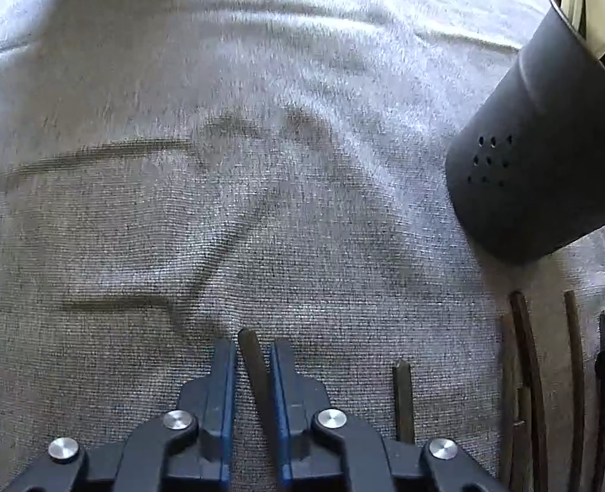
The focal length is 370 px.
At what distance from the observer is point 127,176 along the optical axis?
5.63 inches

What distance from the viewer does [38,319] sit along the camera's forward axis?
4.59 inches

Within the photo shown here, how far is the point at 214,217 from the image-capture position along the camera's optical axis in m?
0.143

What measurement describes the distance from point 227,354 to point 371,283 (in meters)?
0.064

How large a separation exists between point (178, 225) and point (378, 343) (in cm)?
9.1

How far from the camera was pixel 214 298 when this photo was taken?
0.132 m

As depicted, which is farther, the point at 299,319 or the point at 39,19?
the point at 39,19

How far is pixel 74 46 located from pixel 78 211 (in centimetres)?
12.2

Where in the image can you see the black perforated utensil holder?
(556, 145)

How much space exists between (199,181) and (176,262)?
0.036m

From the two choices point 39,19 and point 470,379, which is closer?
point 470,379

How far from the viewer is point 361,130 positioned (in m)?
0.170

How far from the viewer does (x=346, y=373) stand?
0.428 feet

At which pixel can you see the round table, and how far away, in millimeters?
(128,158), 146 millimeters

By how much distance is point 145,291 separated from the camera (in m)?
0.128

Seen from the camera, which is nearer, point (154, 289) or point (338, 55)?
point (154, 289)

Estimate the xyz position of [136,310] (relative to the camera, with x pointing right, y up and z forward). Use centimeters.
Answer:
(-6.2, -2.4, 12.5)

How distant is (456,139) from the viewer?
6.40 inches

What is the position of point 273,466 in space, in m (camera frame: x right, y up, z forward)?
(-0.008, -0.079, 0.115)
